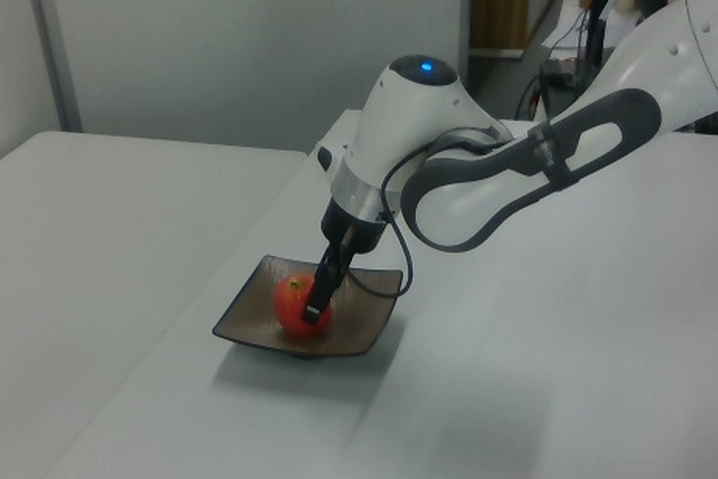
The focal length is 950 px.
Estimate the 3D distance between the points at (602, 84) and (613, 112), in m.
0.033
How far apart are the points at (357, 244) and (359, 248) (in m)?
0.007
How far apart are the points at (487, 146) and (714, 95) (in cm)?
21.8
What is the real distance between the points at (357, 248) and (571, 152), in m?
0.304
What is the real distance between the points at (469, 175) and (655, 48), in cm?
19.9
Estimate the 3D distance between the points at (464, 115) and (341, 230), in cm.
19.8
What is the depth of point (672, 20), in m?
0.859
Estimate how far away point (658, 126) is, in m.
0.875
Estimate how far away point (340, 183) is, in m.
1.077
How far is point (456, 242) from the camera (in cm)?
96.3
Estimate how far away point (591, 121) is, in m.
0.873
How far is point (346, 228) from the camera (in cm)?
110.5
